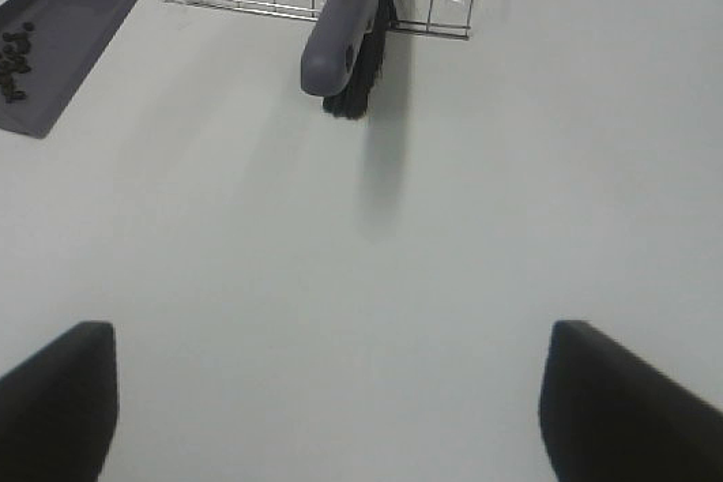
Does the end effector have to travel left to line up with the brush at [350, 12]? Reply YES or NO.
NO
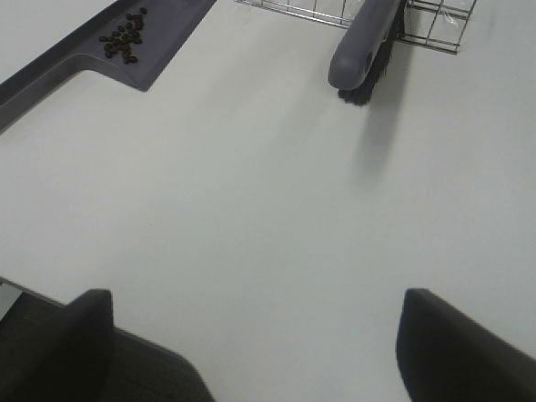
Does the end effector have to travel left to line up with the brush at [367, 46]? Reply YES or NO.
NO
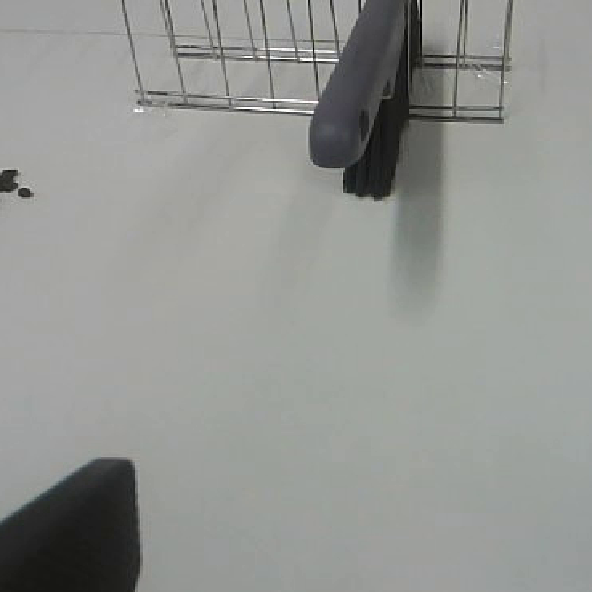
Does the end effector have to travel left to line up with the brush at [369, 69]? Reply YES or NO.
YES
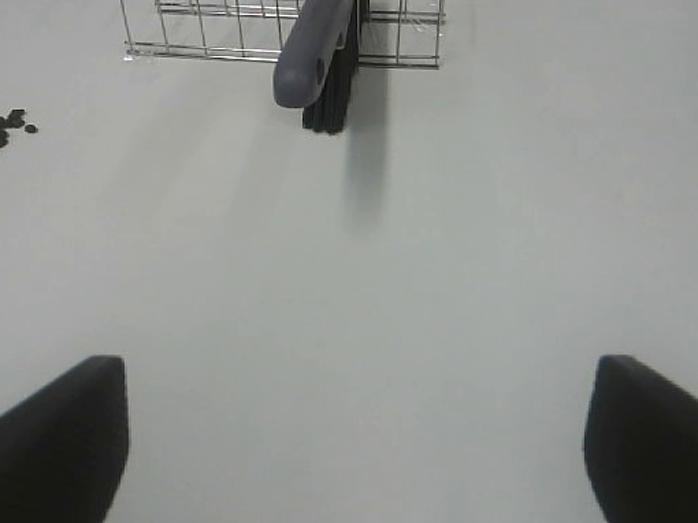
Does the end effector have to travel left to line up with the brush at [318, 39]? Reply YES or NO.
YES
